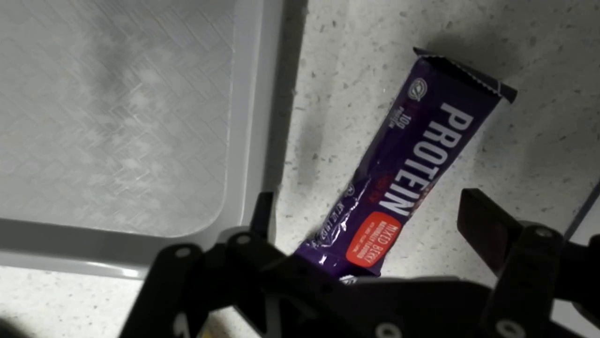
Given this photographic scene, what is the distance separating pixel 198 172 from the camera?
18.0 cm

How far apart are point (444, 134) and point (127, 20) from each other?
0.481ft

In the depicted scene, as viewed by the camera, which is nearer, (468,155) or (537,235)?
(537,235)

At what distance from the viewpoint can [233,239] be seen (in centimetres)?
11.2

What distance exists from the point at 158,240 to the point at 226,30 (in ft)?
0.404

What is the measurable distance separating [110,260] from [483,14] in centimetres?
22.3

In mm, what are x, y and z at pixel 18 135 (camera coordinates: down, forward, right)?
(-15, 171, -142)

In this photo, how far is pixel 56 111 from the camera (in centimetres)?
16.5

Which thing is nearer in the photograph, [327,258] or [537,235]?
[537,235]

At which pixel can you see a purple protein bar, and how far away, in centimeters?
[412, 155], 15.7 centimeters

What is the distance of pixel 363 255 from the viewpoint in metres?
0.183

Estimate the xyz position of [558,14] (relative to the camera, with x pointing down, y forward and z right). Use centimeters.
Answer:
(-6.5, 14.9, 11.1)

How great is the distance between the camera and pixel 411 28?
15.1 cm

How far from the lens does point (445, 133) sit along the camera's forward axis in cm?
15.2

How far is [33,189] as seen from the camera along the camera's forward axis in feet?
0.604

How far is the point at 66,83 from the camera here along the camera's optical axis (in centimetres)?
15.9

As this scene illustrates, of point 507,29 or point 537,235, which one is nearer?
point 537,235

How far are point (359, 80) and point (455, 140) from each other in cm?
5.1
